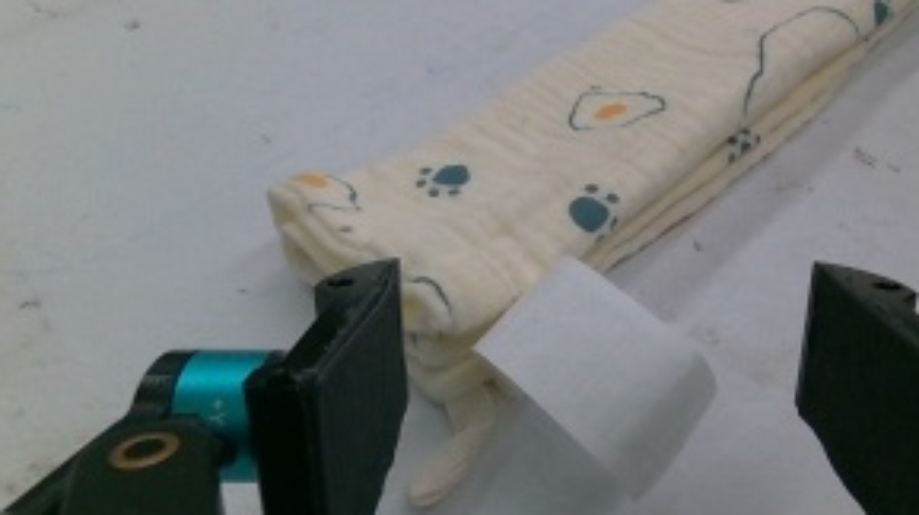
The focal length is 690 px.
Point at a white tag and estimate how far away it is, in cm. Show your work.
Location: (577, 348)
Endpoints: (529, 296), (685, 440)
Apparent size = √((685 - 529)² + (440 - 296)²) = 212 px
Physical size ≈ 4.4 cm
Distance = focal length × physical size / apparent size = 690 × 4.4 / 212 = 14.3 cm
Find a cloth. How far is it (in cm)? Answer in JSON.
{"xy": [605, 147], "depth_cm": 19.1}
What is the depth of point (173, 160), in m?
0.226
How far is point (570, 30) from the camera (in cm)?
28.2
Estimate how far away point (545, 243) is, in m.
0.167
